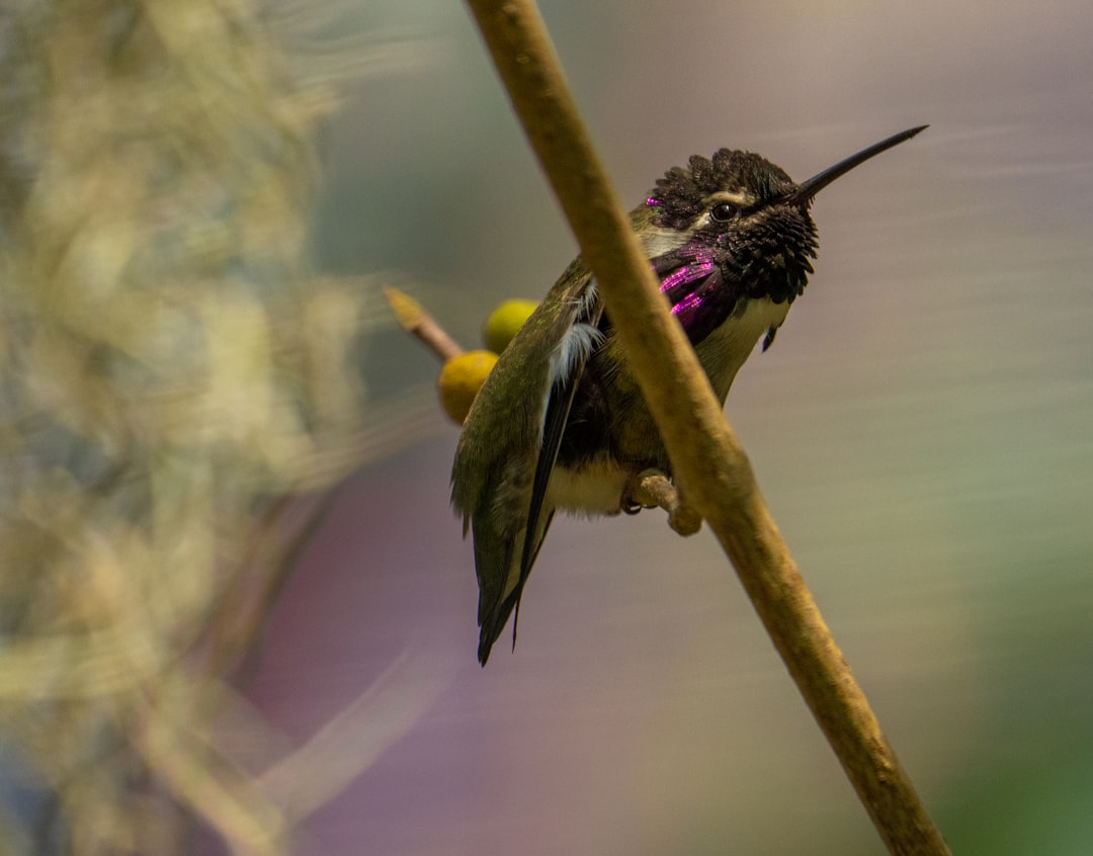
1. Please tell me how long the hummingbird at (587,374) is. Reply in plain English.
My estimate is 77 millimeters.
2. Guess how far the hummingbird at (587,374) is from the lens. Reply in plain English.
Its depth is about 180 millimeters.
